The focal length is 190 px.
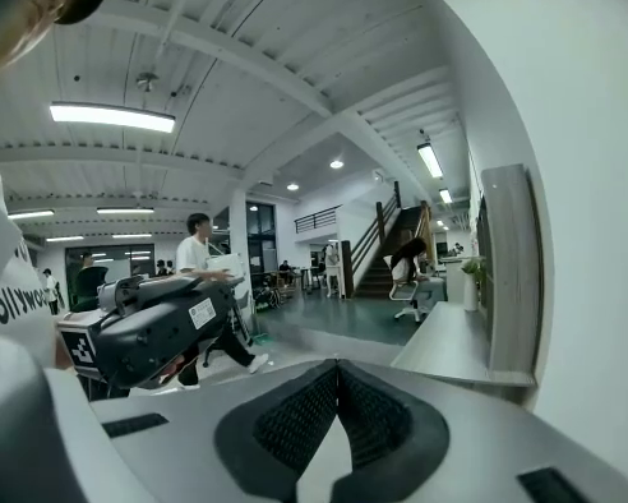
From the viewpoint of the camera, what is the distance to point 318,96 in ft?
5.619

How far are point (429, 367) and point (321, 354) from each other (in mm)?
1917

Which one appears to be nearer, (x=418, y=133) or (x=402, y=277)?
(x=402, y=277)

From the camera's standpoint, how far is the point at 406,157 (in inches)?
117.64

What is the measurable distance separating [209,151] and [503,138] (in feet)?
10.731

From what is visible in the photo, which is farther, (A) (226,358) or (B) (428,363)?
(A) (226,358)

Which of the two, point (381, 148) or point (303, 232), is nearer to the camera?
point (381, 148)

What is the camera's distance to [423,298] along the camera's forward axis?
6.292 ft

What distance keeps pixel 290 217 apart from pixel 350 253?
2.543m

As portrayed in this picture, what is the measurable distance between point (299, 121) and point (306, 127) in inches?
7.82

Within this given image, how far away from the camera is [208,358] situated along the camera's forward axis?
222.9 centimetres

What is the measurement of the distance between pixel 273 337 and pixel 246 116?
306.6 cm

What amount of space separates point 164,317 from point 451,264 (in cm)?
224.6

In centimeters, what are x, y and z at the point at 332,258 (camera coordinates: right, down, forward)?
(41.9, 16.0, 440.5)

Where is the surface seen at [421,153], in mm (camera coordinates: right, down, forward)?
(1417, -1362, 2241)

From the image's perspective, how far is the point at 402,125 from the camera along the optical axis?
2.205 metres

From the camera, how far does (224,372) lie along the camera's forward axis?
1.855m

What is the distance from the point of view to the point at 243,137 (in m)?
2.426

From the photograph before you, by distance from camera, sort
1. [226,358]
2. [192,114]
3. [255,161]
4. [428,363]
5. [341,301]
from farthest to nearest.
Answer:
[341,301], [255,161], [226,358], [192,114], [428,363]

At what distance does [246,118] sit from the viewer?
206.9 cm

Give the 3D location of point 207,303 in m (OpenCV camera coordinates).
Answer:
(-0.137, 0.063, 0.229)

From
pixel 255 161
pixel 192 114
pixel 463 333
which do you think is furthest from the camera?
pixel 255 161

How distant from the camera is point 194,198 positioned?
4.183 m
